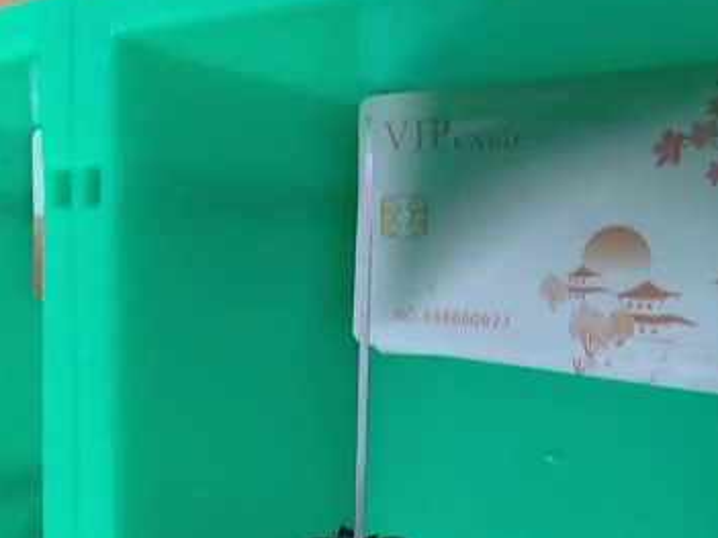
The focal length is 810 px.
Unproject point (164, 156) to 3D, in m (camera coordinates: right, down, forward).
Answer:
(-0.034, -0.020, 0.141)

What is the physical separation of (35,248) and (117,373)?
0.137 meters

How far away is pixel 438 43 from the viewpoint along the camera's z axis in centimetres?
13.2

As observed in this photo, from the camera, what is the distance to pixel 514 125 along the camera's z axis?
160mm

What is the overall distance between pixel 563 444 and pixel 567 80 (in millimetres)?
76

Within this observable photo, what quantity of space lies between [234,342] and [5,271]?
0.408 ft

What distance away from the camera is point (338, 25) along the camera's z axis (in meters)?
0.121

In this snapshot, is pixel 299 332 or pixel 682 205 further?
pixel 299 332

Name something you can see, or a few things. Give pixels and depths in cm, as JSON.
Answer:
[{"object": "thin white card", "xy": [365, 424], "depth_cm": 19.0}, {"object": "VIP card", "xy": [581, 230], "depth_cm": 15.3}]

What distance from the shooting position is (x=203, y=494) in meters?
0.153

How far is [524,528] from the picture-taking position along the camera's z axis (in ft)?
0.579

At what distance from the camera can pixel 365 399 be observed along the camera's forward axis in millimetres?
189

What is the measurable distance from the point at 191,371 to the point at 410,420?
0.206 feet

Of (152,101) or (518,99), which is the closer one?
(152,101)

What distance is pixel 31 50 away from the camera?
0.479 feet

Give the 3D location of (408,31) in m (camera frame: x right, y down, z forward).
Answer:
(0.008, -0.036, 0.125)

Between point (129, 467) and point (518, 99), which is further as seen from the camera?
point (518, 99)

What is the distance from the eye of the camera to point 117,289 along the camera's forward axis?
0.445 feet
